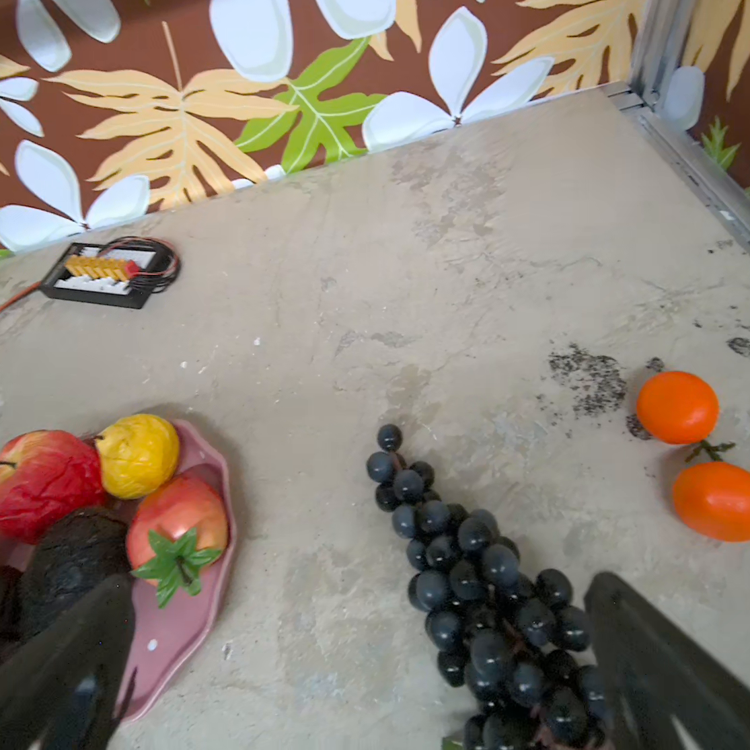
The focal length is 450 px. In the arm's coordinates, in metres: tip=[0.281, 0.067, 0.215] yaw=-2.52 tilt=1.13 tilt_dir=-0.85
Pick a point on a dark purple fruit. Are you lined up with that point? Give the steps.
Dark purple fruit: pixel (552, 583)
Going straight down, the gripper lands at: (437, 679)
Gap right in the image ≈ 0.065 m
Gap up in the image ≈ 0.034 m
Image right, in the arm's axes = (cos(yaw), sin(yaw)) = (cos(-2.52), sin(-2.52)) = (-0.813, -0.582)
Image up, in the arm's axes = (-sin(yaw), cos(yaw)) = (0.582, -0.813)
Move = gap right × image right + gap up × image up = 0.065 × (-0.813, -0.582) + 0.034 × (0.582, -0.813) = (-0.033, -0.065) m
New position = tip + move = (0.281, 0.067) + (-0.033, -0.065) = (0.248, 0.002) m
Distance to move = √((-0.033)² + (-0.065)²) = 0.073 m
Lined up (within 0.02 m)? 0.073 ≥ 0.02, so no
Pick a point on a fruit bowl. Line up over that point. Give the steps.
Fruit bowl: pixel (171, 630)
Going straight down, the gripper lands at: (437, 679)
Gap right in the image ≈ -0.163 m
Gap up in the image ≈ 0.025 m
Image right, in the arm's axes = (cos(yaw), sin(yaw)) = (cos(-2.52), sin(-2.52)) = (-0.813, -0.582)
Image up, in the arm's axes = (-sin(yaw), cos(yaw)) = (0.582, -0.813)
Move = gap right × image right + gap up × image up = -0.163 × (-0.813, -0.582) + 0.025 × (0.582, -0.813) = (0.147, 0.075) m
New position = tip + move = (0.281, 0.067) + (0.147, 0.075) = (0.428, 0.142) m
Distance to move = √(0.147² + 0.075²) = 0.165 m
Lined up before the move (within 0.02 m)? 0.165 ≥ 0.02, so no
